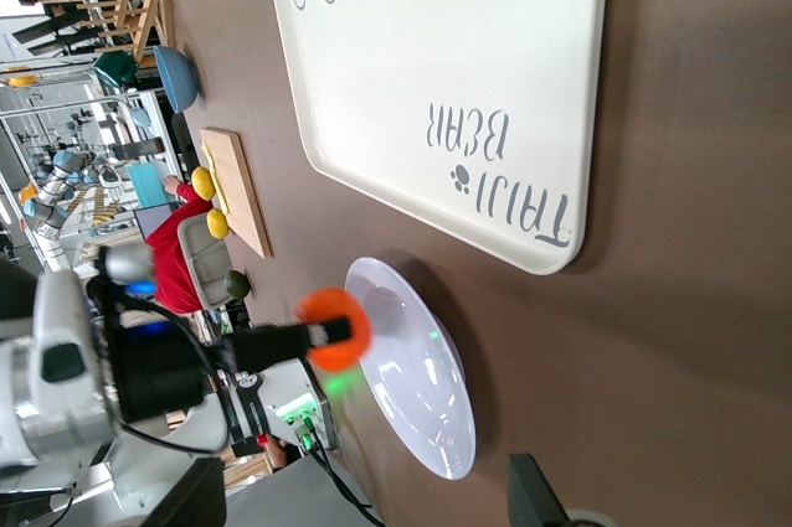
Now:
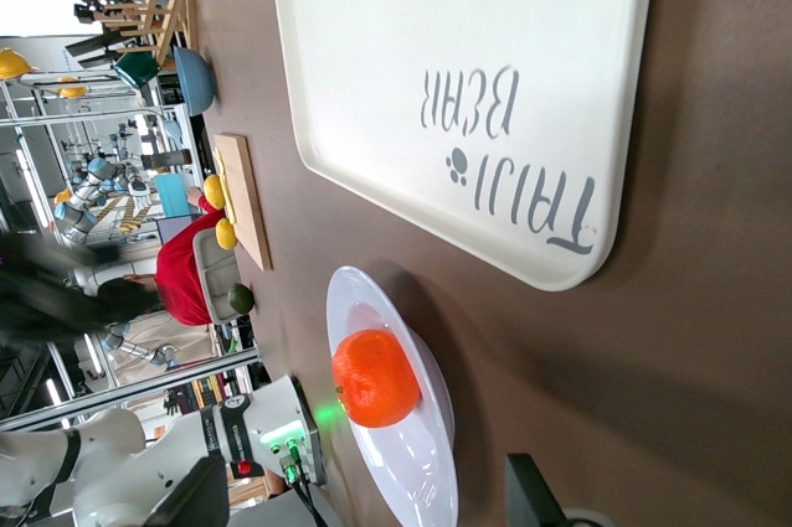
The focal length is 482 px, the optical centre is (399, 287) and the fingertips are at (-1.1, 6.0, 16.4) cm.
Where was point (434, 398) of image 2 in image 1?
[454, 360]
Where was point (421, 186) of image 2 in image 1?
[429, 192]
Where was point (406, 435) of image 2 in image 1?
[423, 394]
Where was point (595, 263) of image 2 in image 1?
[571, 254]
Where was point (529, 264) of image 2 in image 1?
[522, 254]
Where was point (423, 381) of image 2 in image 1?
[443, 347]
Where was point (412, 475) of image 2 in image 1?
[431, 425]
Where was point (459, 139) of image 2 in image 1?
[462, 158]
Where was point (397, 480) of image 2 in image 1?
[418, 430]
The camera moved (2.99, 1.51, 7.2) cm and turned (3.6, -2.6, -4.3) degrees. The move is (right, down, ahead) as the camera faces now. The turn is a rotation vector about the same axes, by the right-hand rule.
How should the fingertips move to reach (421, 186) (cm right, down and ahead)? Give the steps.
Same point in image 1: (429, 192)
Lens distortion: small
Without the rotation = (429, 192) rotated by (-3.6, 2.6, 4.3) degrees = (456, 226)
Disparity in y = 226 − 186 = 40 px
Pixels from centre = 226 − 287 = -61 px
Depth = (focal length × move down − pixels from centre × move ahead) ÷ disparity = (482 × 1.51 − (-61) × 7.2) ÷ 40 = (727.82 − (-439.2)) ÷ 40 = 1167.02 ÷ 40 = 29.2 cm
Right of the camera = (x − centre x) × depth ÷ focal length = (421 − 399) × 29.2 ÷ 482 = 1.3 cm
Down from the camera = (y − centre y) × depth ÷ focal length = (186 − 287) × 29.2 ÷ 482 = -6.1 cm
From the fingertips = (right, down, depth) − fingertips = (1.3, -6.1, 29.2) − (-1.1, 6.0, 16.4) = (2.4, -12.1, 12.8) cm
Between the fingers? no
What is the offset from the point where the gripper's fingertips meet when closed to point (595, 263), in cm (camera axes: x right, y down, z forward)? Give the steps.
Same point in image 1: (571, 254)
Lens distortion: small
Without the rotation = (571, 254) rotated by (-3.6, 2.6, 4.3) degrees = (597, 298)
Disparity in y = 298 − 263 = 35 px
Pixels from centre = 298 − 287 = 11 px
Depth = (focal length × move down − pixels from centre × move ahead) ÷ disparity = (482 × 1.51 − 11 × 7.2) ÷ 35 = (727.82 − 79.2) ÷ 35 = 648.62 ÷ 35 = 18.5 cm
Right of the camera = (x − centre x) × depth ÷ focal length = (595 − 399) × 18.5 ÷ 482 = 7.5 cm
Down from the camera = (y − centre y) × depth ÷ focal length = (263 − 287) × 18.5 ÷ 482 = -0.9 cm
From the fingertips = (right, down, depth) − fingertips = (7.5, -0.9, 18.5) − (-1.1, 6.0, 16.4) = (8.6, -6.9, 2.1) cm
Between the fingers? no
